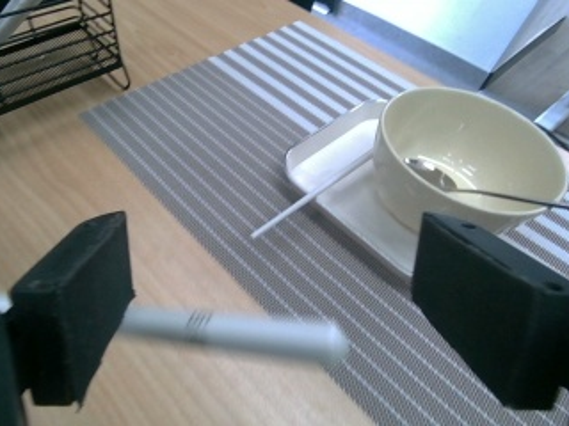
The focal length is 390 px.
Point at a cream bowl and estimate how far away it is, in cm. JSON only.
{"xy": [447, 126], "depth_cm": 30.2}
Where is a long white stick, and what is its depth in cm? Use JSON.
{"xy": [310, 341], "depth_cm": 7.4}
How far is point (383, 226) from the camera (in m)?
0.289
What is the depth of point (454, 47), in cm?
149.5
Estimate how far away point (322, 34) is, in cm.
46.3
